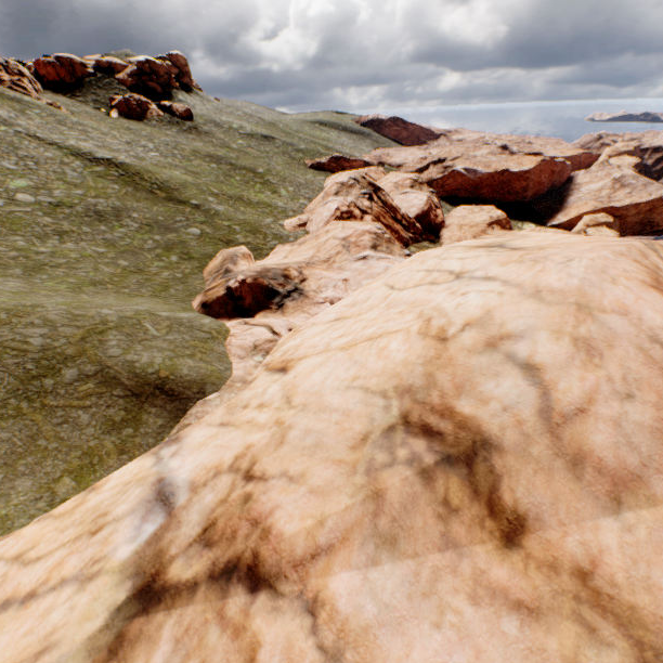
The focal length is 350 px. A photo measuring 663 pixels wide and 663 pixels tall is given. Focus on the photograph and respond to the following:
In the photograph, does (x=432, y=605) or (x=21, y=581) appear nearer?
(x=432, y=605)

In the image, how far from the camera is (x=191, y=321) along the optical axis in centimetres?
2120

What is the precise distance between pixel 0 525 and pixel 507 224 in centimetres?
6297

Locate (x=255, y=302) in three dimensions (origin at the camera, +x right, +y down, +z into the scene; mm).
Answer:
(-5548, -2092, 25242)

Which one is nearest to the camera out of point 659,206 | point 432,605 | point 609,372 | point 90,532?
point 432,605

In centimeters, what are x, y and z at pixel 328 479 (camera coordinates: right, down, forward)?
(-2, 137, 322)

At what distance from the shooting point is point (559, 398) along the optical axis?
312cm

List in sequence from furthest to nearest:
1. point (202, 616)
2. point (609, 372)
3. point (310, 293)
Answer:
point (310, 293) > point (609, 372) > point (202, 616)

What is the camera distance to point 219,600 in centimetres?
276

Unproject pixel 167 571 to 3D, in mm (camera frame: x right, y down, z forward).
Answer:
(-1412, 2067, 3005)

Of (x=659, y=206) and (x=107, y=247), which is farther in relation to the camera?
(x=659, y=206)

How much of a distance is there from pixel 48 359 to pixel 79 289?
9385 mm

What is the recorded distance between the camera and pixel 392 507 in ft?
9.51

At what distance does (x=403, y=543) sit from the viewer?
277 centimetres

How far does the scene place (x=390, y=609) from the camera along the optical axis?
2.51 metres

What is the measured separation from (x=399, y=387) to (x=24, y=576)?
163 inches

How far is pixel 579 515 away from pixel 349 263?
27.3 meters

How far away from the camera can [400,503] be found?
2.91 metres

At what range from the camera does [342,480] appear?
3.16 m

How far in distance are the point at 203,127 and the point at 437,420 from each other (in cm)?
7648

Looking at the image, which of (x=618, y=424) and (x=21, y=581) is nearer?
(x=618, y=424)

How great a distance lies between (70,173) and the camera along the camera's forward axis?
34619 millimetres

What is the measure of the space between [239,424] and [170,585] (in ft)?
5.66
